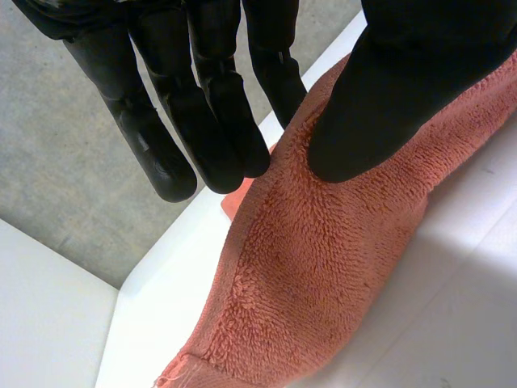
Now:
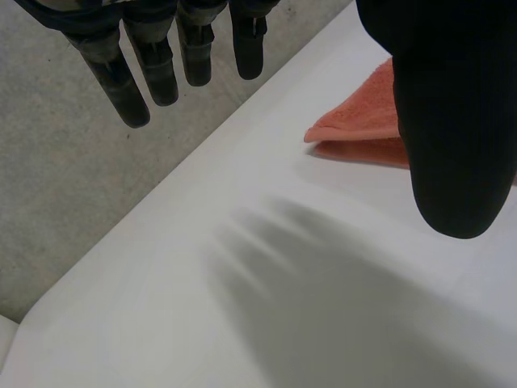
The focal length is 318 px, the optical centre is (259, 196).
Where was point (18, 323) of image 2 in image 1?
[118, 289]
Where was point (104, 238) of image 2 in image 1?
[180, 216]
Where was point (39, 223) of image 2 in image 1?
[127, 205]
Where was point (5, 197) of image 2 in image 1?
[100, 184]
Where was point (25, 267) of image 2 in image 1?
[119, 243]
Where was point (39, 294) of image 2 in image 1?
[132, 266]
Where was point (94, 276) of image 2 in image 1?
[174, 248]
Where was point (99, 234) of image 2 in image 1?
[176, 213]
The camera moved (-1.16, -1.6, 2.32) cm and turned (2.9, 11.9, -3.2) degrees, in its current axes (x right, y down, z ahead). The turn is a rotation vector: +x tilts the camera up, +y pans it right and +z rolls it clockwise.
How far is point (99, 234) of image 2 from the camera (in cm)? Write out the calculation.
In image 1: (176, 213)
Lens distortion: small
With the camera's turn undone = (176, 213) rotated by (-2.9, -11.9, 3.2) degrees = (98, 224)
Disparity in y = 224 - 234 = -10 px
Pixels from centre = 224 - 196 = 28 px
Depth = (focal length × move down - pixels from centre × move ahead) / disparity = (318 × (-1.6) - 28 × 2.32) / (-10) = (-508.8 - 64.96) / (-10) = -573.76 / (-10) = 57.4 cm
